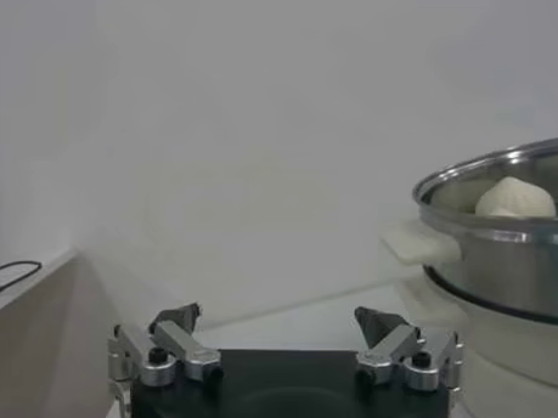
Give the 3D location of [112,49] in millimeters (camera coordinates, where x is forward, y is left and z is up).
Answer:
(623, 264, 253)

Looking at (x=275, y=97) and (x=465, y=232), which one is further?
(x=275, y=97)

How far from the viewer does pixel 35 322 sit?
703mm

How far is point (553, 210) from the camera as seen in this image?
407 mm

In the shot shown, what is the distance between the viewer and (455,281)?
328 millimetres

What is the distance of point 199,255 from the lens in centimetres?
68.1

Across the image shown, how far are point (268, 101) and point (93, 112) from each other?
28.6 cm

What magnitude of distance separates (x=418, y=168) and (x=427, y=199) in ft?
0.91

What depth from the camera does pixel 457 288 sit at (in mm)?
327

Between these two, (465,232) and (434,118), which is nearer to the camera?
(465,232)

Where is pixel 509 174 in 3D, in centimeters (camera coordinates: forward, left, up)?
(44.8, -25.4, 3.8)

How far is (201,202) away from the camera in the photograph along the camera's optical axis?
26.16 inches

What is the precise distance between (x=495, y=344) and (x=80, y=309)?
0.66 metres

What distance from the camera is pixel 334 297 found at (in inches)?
27.08

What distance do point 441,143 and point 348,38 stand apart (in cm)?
22.2

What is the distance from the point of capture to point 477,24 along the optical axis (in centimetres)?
61.1

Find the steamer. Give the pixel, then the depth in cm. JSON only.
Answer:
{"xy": [553, 252], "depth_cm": 24.6}
